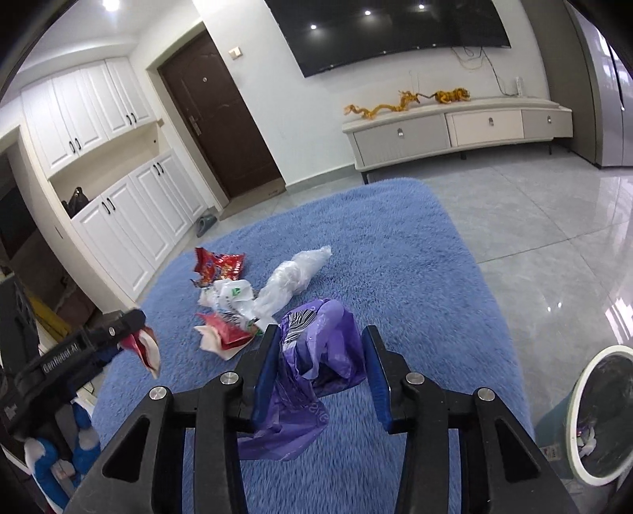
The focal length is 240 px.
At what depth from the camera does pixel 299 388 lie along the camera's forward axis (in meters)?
0.10

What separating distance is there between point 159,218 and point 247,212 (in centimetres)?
86.8

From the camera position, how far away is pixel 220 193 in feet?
8.29

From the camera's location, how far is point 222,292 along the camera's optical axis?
225 mm

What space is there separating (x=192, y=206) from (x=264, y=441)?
106.10 inches

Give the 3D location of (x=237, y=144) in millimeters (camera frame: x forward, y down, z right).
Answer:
(2203, -1310, -883)

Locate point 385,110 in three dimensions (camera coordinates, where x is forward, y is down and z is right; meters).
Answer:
(1.297, -1.024, 0.410)

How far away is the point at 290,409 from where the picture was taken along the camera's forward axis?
93 millimetres

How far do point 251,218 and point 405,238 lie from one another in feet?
6.00

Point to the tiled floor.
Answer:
[554, 237]

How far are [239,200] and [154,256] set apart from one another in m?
1.09

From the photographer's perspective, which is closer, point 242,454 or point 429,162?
point 242,454

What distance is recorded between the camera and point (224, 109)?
1944 mm

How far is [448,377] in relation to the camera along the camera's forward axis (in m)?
0.14

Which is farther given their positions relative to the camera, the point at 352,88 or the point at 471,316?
the point at 352,88

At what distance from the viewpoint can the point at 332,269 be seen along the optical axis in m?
0.27

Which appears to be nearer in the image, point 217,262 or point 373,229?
point 373,229

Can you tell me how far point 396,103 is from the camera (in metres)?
1.30

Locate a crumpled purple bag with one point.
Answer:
(317,356)
